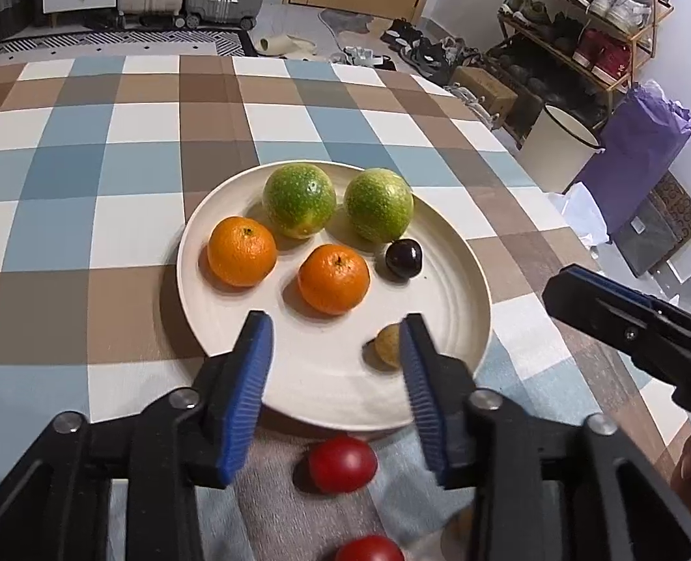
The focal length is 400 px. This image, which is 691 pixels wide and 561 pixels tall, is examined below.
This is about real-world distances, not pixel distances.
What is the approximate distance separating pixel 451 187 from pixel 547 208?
16.2 centimetres

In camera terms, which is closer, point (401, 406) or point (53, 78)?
point (401, 406)

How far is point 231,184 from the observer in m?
0.307

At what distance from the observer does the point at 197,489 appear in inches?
7.90

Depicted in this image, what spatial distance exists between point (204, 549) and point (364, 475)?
0.103m

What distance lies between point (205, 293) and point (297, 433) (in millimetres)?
114

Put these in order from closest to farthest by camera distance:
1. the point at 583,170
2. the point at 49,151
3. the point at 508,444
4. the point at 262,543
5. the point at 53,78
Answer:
the point at 508,444 < the point at 262,543 < the point at 49,151 < the point at 53,78 < the point at 583,170

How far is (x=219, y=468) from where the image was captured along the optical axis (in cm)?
6.7

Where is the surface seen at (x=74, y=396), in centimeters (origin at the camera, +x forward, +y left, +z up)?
(20.4, 16.7, -8.0)

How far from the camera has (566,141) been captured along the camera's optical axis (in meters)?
1.312

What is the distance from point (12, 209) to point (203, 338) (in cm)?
22.0

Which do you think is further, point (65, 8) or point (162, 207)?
point (65, 8)

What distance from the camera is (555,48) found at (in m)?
1.458

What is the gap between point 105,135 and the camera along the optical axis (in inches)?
13.28

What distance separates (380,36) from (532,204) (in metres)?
2.179

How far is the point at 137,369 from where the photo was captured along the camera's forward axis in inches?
9.07

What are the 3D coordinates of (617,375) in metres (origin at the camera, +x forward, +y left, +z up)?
(0.351, -0.289, -0.113)

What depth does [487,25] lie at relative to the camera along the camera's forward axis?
2089 mm

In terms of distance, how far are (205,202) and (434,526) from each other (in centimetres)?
28.1

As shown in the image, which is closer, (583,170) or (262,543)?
(262,543)

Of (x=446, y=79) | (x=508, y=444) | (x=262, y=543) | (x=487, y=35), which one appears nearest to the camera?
(x=508, y=444)

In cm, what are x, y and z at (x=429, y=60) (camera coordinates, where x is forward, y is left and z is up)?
(192.1, -47.2, 118.7)

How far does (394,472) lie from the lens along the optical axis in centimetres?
24.3
